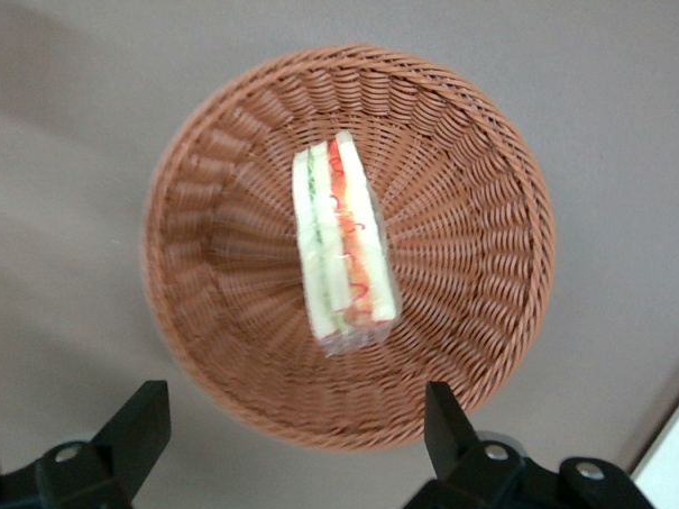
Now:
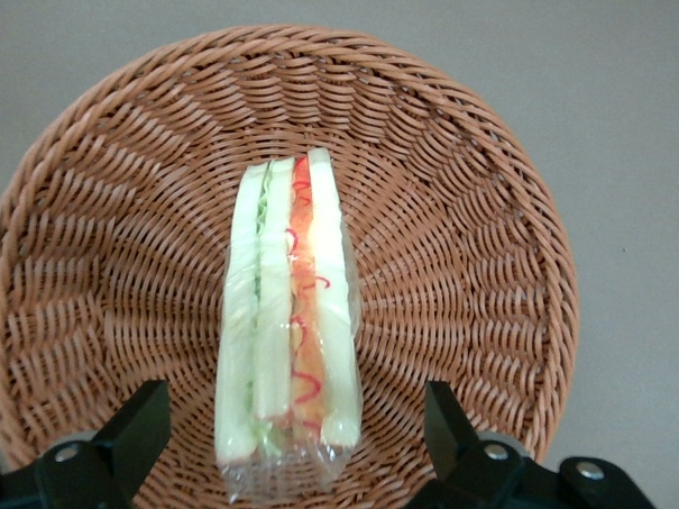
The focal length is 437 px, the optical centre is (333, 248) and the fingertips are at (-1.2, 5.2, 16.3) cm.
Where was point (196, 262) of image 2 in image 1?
[273, 227]
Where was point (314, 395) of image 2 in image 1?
[365, 294]
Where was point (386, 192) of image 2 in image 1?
[399, 151]
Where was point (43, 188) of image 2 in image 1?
[167, 198]
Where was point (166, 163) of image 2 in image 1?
[237, 162]
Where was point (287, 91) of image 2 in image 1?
[312, 94]
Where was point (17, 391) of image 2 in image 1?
[178, 331]
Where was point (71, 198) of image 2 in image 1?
[185, 201]
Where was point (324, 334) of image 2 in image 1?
[365, 258]
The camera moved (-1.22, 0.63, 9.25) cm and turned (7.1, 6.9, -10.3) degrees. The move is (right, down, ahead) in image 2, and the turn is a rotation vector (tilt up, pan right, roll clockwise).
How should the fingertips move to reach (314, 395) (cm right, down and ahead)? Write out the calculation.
Match in image 1: (365, 294)
Lens distortion: small
Without the rotation = (365, 294) rotated by (-7.1, -6.9, 10.3) degrees = (299, 350)
Shift in y = 350 - 395 = -45 px
Pixels from centre = 350 - 248 = 102 px
Depth = (focal length · move down - pixels from centre · move ahead) / shift = (437 · 0.63 - 102 · 9.25) / (-45) = (275.31 - 943.5) / (-45) = -668.19 / (-45) = 14.8 cm
Right of the camera = (x - centre x) · depth / focal length = (314 - 333) · 14.8 / 437 = -0.6 cm
Down from the camera = (y - centre y) · depth / focal length = (395 - 248) · 14.8 / 437 = 5.0 cm
Offset = (right, down, depth) - fingertips = (-0.6, 5.0, 14.8) - (-1.2, 5.2, 16.3) = (0.6, -0.2, -1.5) cm
Is that point where the fingertips would close? yes
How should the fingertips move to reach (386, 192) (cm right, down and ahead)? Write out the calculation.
Match in image 1: (399, 151)
Lens distortion: small
Without the rotation = (399, 151) rotated by (-7.1, -6.9, 10.3) degrees = (356, 215)
Shift in x = 356 - 386 = -30 px
Pixels from centre = 356 - 333 = 23 px
Depth = (focal length · move right - pixels from centre · move ahead) / shift = (437 · (-1.22) - 23 · 9.25) / (-30) = (-533.14 - 212.75) / (-30) = -745.89 / (-30) = 24.9 cm
Right of the camera = (x - centre x) · depth / focal length = (386 - 333) · 24.9 / 437 = 3.0 cm
Down from the camera = (y - centre y) · depth / focal length = (192 - 248) · 24.9 / 437 = -3.2 cm
Offset = (right, down, depth) - fingertips = (3.0, -3.2, 24.9) - (-1.2, 5.2, 16.3) = (4.2, -8.4, 8.6) cm
Is that point where the fingertips would close? no
